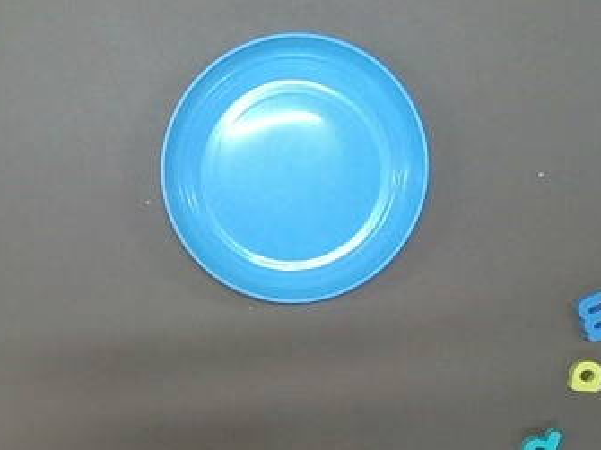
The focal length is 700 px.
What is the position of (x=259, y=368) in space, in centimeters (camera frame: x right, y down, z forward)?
(-3.4, 11.6, 55.6)

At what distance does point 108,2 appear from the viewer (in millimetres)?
526

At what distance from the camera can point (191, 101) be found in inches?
20.29

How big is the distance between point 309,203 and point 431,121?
0.11m

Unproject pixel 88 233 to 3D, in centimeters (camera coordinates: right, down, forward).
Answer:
(-16.7, 0.7, 53.5)

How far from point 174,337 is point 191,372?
0.03 meters

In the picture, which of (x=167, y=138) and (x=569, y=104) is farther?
(x=569, y=104)

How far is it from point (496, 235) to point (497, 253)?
0.01 m

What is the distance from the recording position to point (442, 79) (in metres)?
0.56

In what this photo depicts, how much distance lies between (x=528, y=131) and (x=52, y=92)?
0.36m

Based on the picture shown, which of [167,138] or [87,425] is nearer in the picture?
[167,138]

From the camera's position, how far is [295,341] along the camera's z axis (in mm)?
558

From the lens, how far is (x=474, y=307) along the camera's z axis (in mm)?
571

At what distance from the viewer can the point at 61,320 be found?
53.7 centimetres

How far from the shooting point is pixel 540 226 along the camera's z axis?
0.57 meters

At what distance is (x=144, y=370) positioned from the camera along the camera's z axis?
54.7cm

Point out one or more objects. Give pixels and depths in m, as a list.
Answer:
- blue plate (296, 165): 0.542 m

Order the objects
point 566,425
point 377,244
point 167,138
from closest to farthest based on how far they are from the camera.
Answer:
point 167,138, point 377,244, point 566,425
